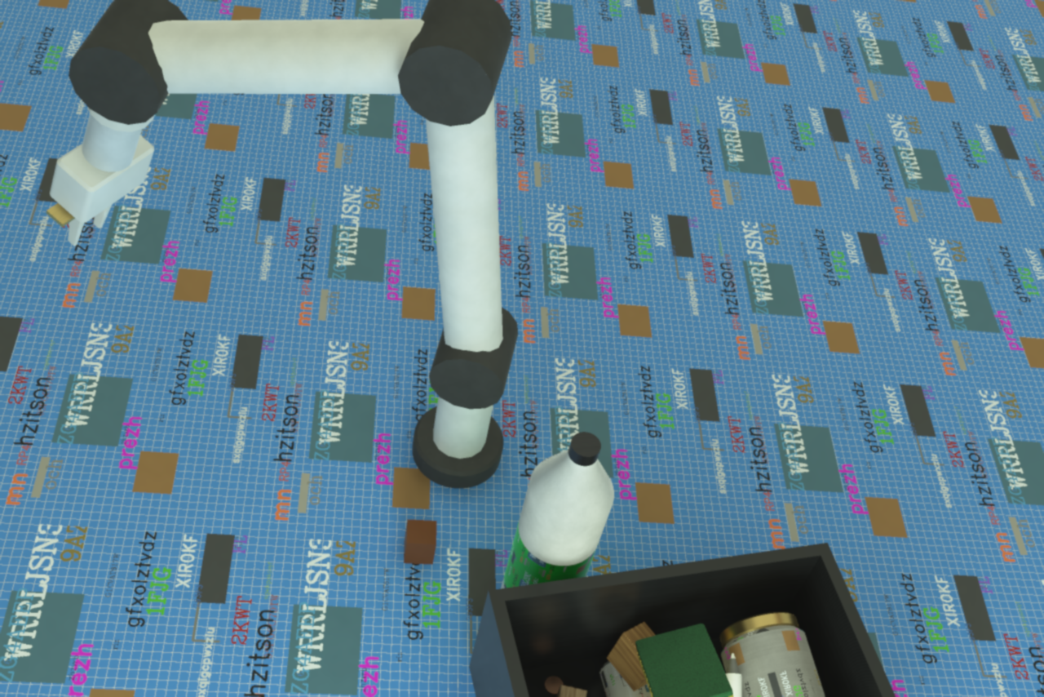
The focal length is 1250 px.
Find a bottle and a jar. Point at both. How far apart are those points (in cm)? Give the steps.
Bottle: at (561, 516), depth ≈ 124.7 cm
Jar: at (771, 656), depth ≈ 125.9 cm
Gap across the image ≈ 25.5 cm
Depth gap = 125.9 − 124.7 = 1.2 cm
Distance = √(gap across the image² + depth gap²) = √(25.5² + 1.2²) = 25.5 cm
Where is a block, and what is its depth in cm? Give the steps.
Position in the image: (420, 542)
Edge pixels: (419, 563), (421, 519)
Size in the image = √((421 − 419)² + (563 − 519)²) = 44 px
Real size ≈ 5.2 cm
Depth = focal length × real size / size in the image = 1250 × 5.2 / 44 = 147.7 cm
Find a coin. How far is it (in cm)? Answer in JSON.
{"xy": [553, 685], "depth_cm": 138.4}
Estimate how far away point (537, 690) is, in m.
1.379
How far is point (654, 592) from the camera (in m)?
1.321
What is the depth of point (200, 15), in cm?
206.3
